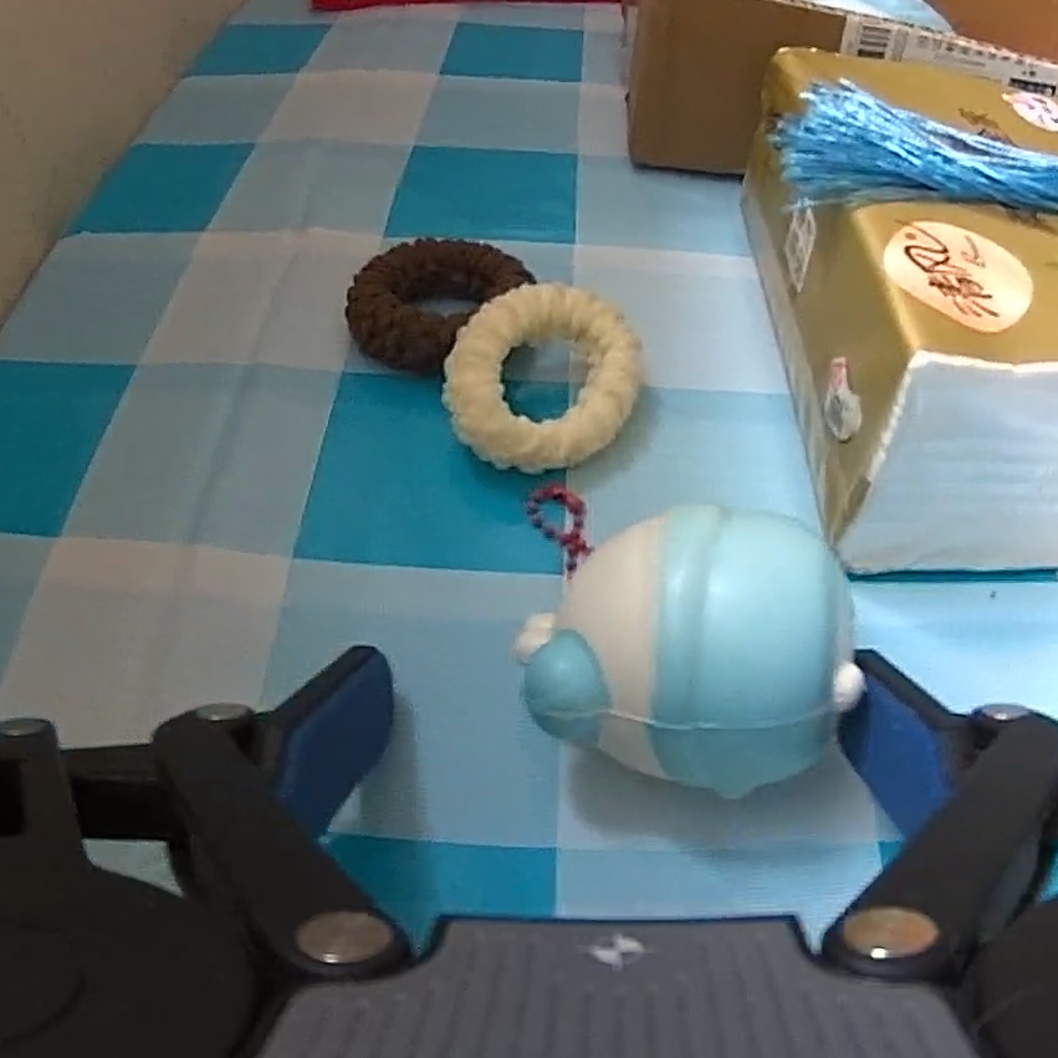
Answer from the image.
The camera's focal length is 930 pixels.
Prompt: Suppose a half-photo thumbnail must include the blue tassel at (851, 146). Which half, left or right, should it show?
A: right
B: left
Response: A

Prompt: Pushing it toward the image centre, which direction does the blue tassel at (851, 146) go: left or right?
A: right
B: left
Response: B

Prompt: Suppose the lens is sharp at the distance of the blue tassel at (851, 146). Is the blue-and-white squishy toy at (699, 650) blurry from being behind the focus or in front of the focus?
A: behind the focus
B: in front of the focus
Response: B

